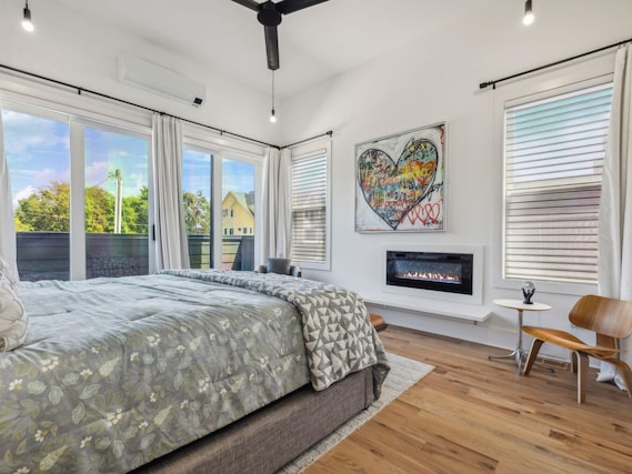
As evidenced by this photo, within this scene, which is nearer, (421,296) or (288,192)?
(421,296)

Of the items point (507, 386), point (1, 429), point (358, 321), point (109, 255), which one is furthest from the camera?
point (109, 255)

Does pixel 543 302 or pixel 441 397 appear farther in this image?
pixel 543 302

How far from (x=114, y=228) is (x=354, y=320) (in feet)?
9.75

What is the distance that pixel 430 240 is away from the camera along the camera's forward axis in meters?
3.48

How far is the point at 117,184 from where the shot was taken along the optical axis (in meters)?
3.35

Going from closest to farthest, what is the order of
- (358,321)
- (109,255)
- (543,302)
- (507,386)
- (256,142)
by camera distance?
(358,321) → (507,386) → (543,302) → (109,255) → (256,142)

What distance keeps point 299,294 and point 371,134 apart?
9.92 ft

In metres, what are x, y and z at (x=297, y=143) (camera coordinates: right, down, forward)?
(-0.30, -1.48, 4.83)

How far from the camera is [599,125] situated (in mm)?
2577

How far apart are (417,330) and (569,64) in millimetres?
2917

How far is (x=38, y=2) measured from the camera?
275 centimetres

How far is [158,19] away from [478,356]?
4.56 meters

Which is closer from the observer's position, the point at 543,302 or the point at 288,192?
the point at 543,302

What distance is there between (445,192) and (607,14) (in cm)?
182

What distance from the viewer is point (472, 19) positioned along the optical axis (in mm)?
3191

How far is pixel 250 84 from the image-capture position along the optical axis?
4.53m

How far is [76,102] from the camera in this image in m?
2.98

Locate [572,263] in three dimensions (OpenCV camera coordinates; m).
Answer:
(2.21, 0.23, 2.68)

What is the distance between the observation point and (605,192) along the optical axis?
241 cm

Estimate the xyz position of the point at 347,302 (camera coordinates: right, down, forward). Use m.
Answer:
(0.18, 0.38, 1.77)

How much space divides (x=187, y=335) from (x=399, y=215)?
119 inches

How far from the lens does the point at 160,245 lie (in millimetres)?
3451
